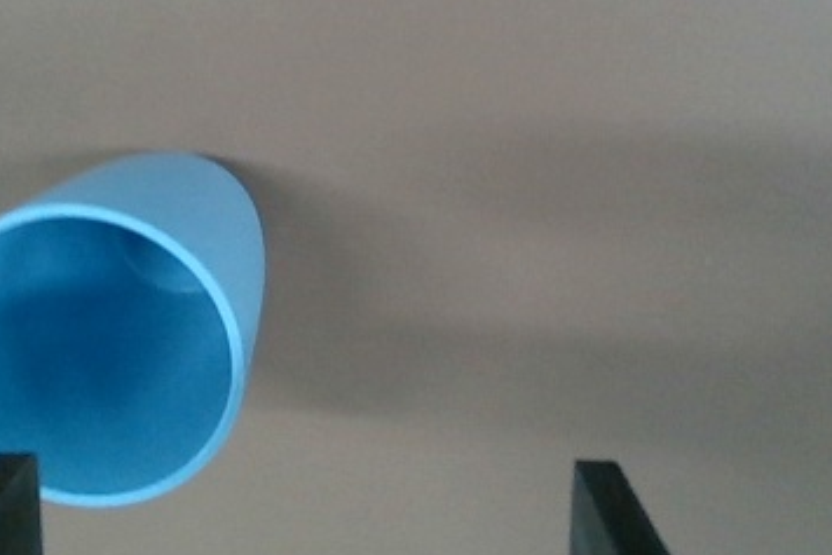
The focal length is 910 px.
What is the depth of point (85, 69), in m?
0.30
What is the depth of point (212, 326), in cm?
29.7
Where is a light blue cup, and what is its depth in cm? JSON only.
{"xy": [90, 324], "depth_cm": 28.5}
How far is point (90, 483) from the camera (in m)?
0.23
